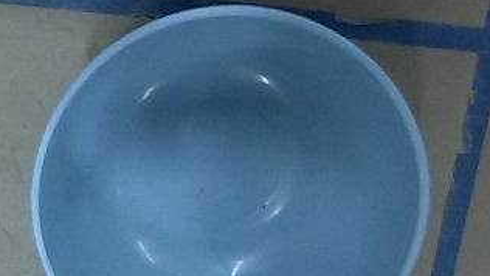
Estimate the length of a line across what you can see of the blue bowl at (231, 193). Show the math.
True span ≈ 13.4 cm
Edges: (33, 196), (428, 196)
Span in pixels = 428 - 33 = 395 px
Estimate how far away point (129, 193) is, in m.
0.29
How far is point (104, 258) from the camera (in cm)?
27.7
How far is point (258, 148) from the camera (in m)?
0.29
